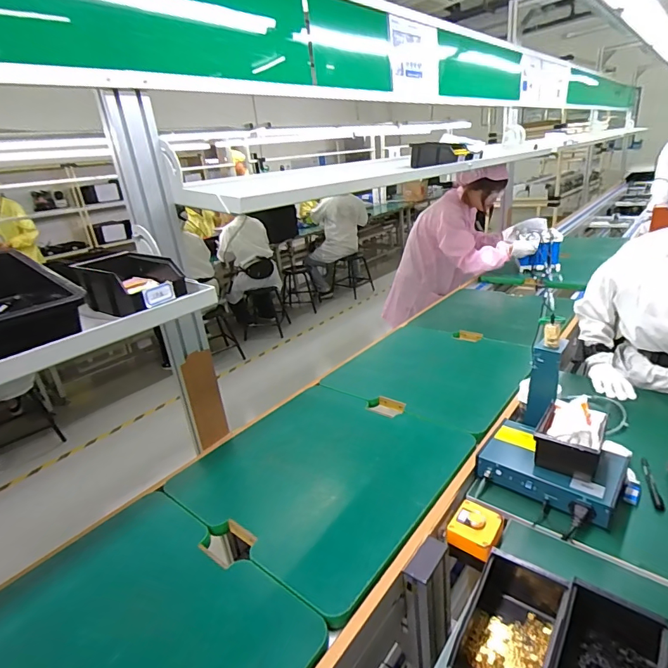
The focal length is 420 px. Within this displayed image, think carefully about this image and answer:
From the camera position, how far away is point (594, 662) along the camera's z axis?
1.741ft

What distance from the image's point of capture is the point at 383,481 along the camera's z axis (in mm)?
828

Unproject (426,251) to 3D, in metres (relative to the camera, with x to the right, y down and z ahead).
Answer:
(0.444, -0.398, 2.028)

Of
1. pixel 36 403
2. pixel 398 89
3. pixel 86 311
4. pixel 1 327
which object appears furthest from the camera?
pixel 36 403

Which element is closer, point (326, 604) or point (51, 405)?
point (326, 604)

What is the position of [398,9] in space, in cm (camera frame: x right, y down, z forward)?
(18.8, -95.0, 123.1)

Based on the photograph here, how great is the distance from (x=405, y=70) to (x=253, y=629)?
1.453 meters

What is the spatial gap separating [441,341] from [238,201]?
87.7 cm

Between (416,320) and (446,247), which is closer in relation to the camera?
(416,320)

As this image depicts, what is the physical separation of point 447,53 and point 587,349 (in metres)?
1.841

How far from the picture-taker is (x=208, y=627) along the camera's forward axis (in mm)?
599

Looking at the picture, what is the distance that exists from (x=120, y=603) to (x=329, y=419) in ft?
1.774

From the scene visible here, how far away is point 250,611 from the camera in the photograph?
0.615m

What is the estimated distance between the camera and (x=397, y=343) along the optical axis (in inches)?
54.92

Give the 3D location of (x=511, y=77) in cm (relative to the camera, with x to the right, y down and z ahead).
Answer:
(84.5, -122.7, 201.0)

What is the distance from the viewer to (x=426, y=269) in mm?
2070

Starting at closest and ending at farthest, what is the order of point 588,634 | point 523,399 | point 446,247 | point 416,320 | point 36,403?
point 588,634 < point 523,399 < point 416,320 < point 446,247 < point 36,403

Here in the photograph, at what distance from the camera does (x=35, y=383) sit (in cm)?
217.5

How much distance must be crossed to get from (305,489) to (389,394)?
1.275 feet

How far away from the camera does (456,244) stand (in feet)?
6.289

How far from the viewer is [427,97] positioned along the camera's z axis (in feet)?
4.581

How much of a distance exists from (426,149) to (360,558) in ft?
3.811

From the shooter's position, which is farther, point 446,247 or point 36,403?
point 36,403
